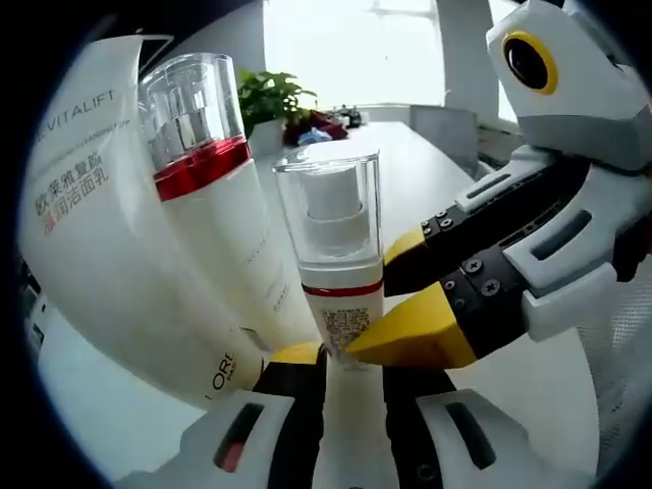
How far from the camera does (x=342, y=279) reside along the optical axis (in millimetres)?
67

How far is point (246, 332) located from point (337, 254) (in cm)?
6.3

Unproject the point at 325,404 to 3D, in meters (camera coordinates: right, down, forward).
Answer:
(-0.013, 0.090, 0.102)

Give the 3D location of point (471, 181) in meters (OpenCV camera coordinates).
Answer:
(0.234, -0.131, 0.346)

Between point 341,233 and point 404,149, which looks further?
point 404,149

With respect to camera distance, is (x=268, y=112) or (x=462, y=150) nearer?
(x=268, y=112)

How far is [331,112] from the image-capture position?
114.6cm

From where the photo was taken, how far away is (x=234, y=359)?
0.229 feet

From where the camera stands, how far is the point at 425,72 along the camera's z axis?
1.40 metres

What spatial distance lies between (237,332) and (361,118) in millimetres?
1453

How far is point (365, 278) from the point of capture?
0.220 ft

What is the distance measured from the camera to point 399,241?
0.11m

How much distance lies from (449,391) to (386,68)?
7.395 feet

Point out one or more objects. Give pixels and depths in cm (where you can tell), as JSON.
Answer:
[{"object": "small pump bottle", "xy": [338, 260], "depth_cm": 6.5}, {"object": "tall pump bottle", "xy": [219, 219], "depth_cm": 6.2}, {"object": "white tube", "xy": [97, 234]}, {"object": "white table", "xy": [428, 173], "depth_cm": 38.2}]

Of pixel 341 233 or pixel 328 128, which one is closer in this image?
pixel 341 233

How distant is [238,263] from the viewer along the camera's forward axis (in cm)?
7.5

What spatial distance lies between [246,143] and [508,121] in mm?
2498

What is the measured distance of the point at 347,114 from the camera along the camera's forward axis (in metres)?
1.14
